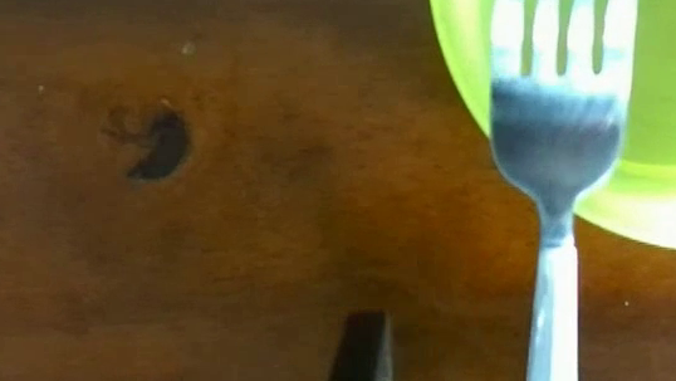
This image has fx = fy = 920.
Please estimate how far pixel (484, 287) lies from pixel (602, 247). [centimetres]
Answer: about 3.2 cm
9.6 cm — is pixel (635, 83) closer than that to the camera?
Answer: no
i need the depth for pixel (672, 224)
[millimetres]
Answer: about 199 mm
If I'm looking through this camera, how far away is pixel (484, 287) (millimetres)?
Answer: about 234 mm
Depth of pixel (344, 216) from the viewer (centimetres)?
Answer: about 23.8 cm
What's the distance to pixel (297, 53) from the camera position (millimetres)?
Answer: about 240 mm
